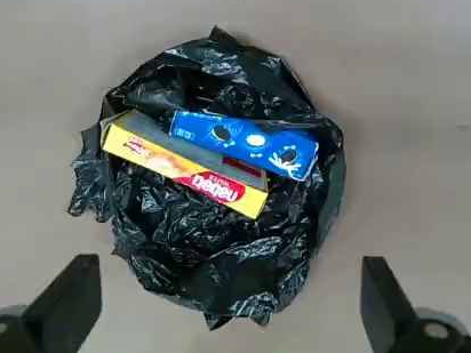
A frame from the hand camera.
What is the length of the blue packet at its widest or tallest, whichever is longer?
6.9in
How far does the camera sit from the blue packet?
21.1in
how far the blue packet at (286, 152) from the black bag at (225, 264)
7.8in
